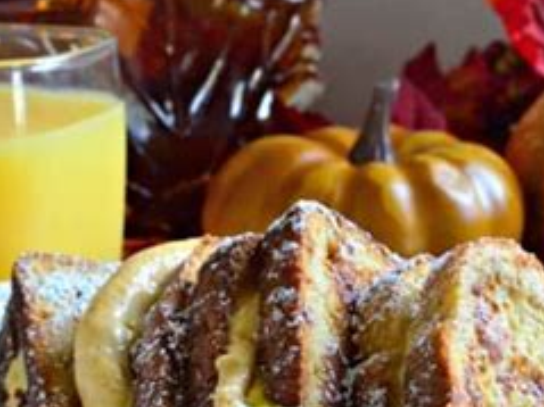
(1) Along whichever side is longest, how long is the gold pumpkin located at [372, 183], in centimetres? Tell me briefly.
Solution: 11.8 centimetres.
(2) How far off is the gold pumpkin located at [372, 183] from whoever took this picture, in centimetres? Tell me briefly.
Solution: 98.9 centimetres.
